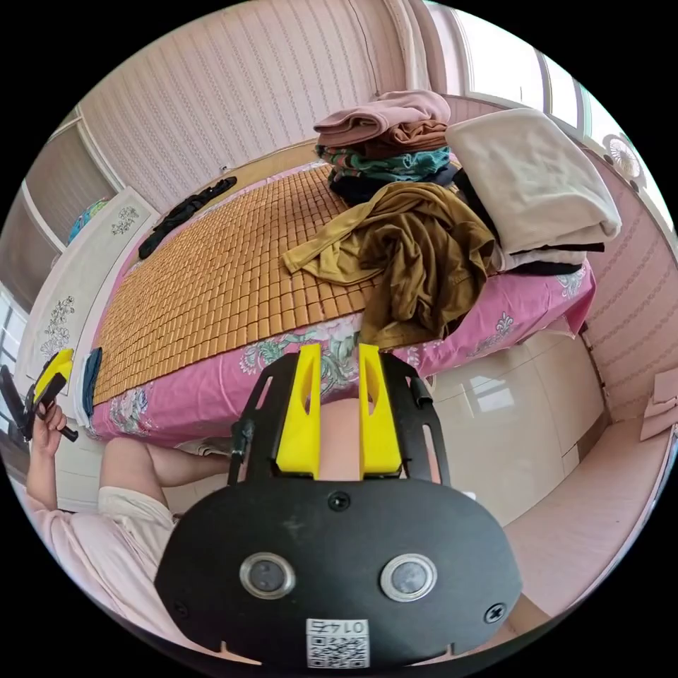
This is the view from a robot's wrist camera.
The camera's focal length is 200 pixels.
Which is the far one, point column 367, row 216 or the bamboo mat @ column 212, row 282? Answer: the bamboo mat @ column 212, row 282
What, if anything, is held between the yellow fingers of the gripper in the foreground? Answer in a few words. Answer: Nothing, it's empty.
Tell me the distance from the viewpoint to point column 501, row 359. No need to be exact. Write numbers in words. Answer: twenty-seven inches
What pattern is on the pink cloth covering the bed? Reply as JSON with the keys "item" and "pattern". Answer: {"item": "pink bed cover", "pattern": "floral"}
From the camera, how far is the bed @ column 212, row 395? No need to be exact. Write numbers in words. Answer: twelve inches
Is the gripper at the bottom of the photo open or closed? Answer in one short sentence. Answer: The gripper is open, with a gap between its yellow fingers.
